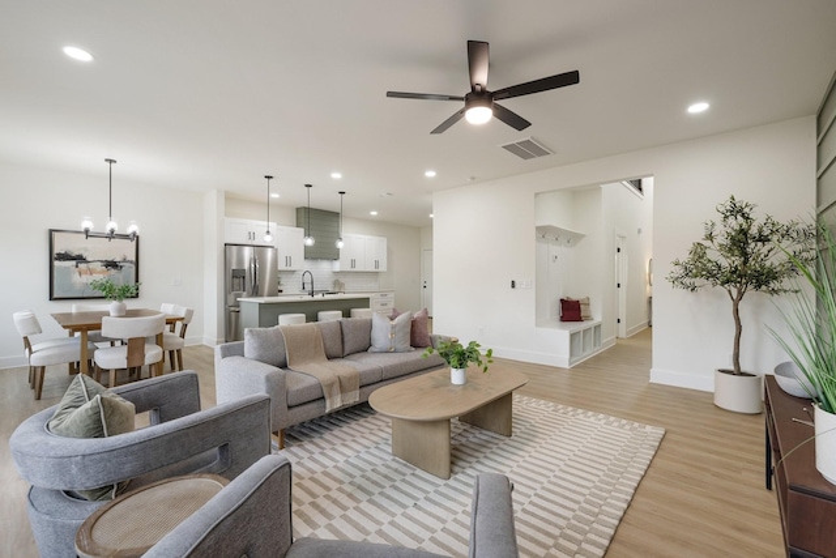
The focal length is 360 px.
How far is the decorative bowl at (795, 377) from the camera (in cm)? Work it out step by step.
Edges: (781, 362), (808, 399)
Actual size ≈ 25.3 cm
Size in pixels = √((808 − 781)² + (399 − 362)²) = 46 px
Depth = focal length × actual size ÷ size in pixels = 360 × 25.3 ÷ 46 = 198.0 cm
